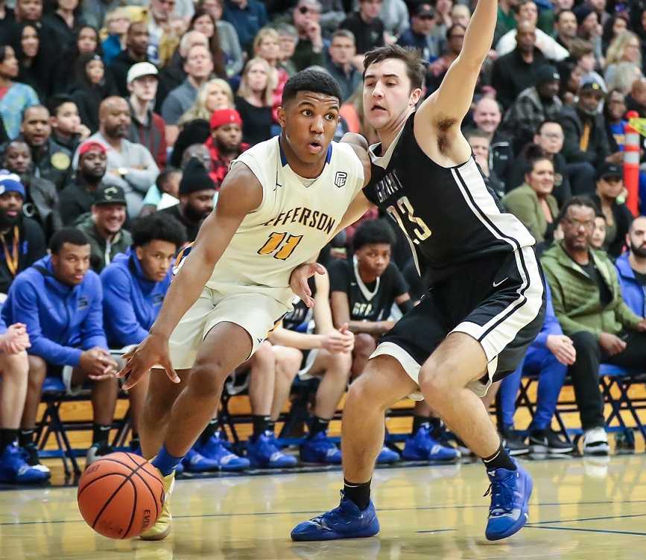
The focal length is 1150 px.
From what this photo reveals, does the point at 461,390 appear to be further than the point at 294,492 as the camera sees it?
No

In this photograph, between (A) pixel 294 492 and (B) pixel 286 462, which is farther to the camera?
(B) pixel 286 462

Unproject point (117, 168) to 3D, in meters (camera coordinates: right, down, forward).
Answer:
(-1.88, -1.02, 10.50)

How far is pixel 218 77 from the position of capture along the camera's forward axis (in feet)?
42.8

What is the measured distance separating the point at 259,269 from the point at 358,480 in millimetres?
1109

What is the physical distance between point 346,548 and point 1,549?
1494mm

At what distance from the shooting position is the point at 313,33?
1421 cm

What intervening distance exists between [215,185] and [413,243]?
435cm

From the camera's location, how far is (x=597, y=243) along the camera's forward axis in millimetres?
10812

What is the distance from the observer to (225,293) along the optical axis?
5555mm

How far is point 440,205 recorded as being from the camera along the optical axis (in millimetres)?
5199

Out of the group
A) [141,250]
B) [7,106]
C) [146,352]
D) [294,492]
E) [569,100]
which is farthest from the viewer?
[569,100]

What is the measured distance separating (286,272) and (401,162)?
82 centimetres

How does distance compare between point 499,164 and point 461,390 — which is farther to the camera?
point 499,164

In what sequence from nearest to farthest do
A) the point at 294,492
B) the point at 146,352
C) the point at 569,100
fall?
the point at 146,352 < the point at 294,492 < the point at 569,100

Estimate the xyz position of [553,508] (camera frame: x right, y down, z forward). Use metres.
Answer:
(1.23, 1.23, 6.17)

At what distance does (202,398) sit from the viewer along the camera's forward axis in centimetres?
512

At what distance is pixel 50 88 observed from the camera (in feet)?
39.5

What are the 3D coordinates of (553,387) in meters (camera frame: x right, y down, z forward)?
(1.93, 0.90, 9.64)

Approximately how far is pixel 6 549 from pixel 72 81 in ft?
25.3

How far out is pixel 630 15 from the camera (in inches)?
723

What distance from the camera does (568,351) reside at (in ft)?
30.9

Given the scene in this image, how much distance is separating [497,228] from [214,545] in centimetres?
191
